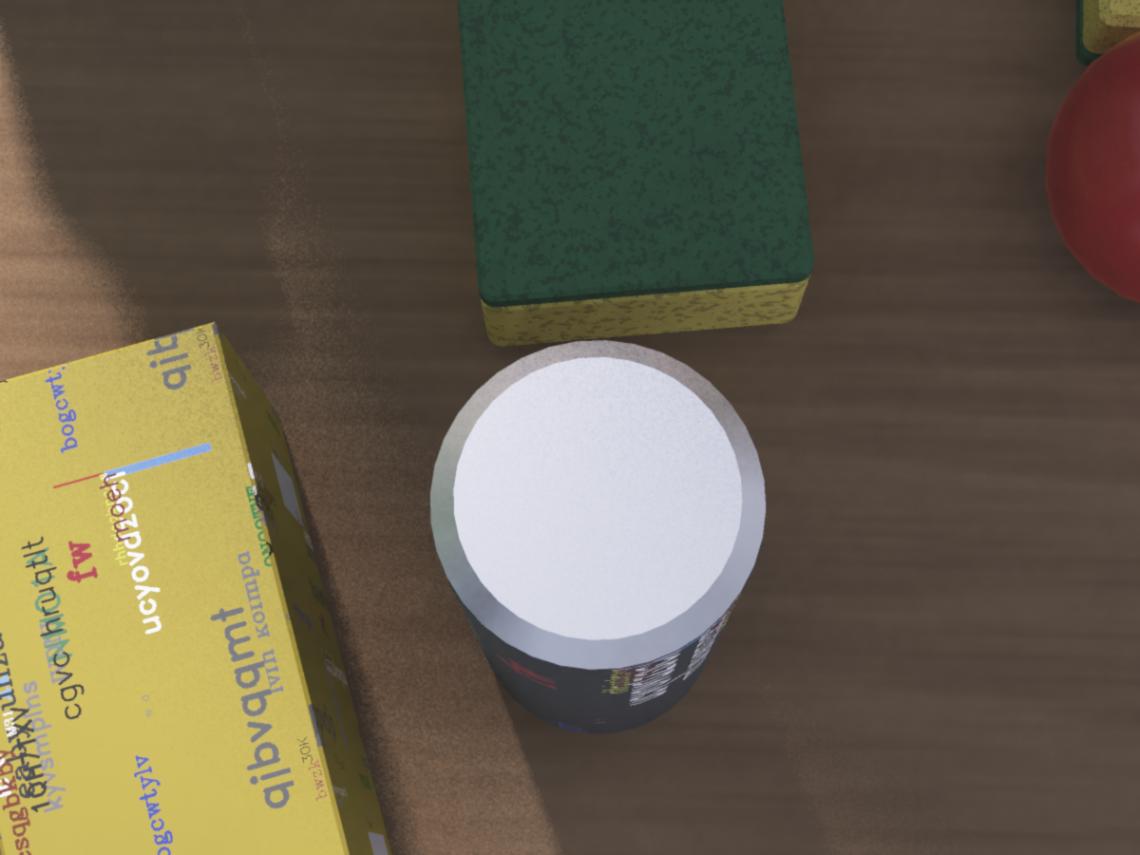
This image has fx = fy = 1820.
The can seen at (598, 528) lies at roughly 28.3 cm from the camera.
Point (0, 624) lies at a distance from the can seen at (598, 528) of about 12.7 cm.
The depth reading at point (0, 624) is 34.0 cm.
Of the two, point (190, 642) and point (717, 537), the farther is point (190, 642).
